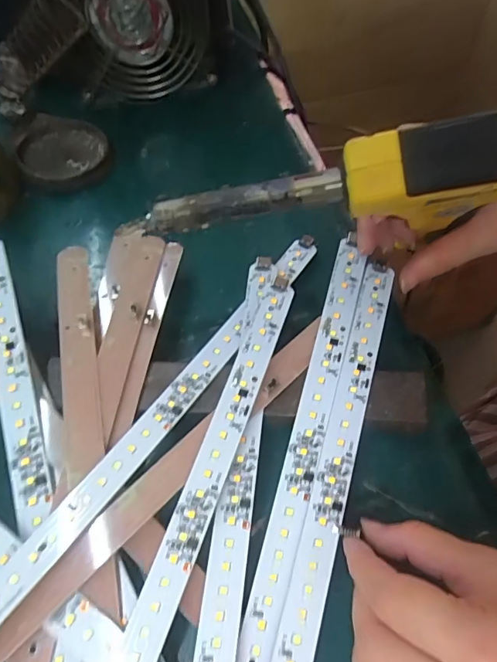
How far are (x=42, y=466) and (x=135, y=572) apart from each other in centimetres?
7.0

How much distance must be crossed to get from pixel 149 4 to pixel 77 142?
110 mm

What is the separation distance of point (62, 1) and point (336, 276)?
26.3 cm

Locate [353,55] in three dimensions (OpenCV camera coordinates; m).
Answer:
(0.188, -0.469, 0.829)

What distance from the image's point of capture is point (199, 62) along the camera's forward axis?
407 mm

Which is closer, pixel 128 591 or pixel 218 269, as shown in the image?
pixel 128 591

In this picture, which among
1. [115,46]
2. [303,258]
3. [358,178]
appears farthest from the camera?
[115,46]

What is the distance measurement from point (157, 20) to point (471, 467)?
381mm

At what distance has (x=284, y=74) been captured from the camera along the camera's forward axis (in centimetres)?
44.5

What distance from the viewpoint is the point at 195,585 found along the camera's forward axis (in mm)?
199

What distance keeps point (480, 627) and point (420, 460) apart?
10.5 cm

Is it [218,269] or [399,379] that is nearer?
[399,379]

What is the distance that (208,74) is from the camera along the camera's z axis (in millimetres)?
413

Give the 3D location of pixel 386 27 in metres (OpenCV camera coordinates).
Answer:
(0.240, -0.509, 0.815)

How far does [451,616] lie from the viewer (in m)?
0.14

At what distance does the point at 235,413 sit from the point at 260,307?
6.3 centimetres

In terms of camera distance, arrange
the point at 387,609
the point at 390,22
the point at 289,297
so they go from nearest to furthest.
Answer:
the point at 387,609, the point at 289,297, the point at 390,22

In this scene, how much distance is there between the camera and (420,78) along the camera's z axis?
3.080 feet

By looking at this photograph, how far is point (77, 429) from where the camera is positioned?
23.4 centimetres

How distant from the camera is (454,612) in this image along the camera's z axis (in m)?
0.14

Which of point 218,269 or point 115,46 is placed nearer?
point 218,269

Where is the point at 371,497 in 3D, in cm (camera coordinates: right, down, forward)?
(6.4, 8.7, 22.2)

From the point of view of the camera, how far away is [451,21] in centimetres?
87.5
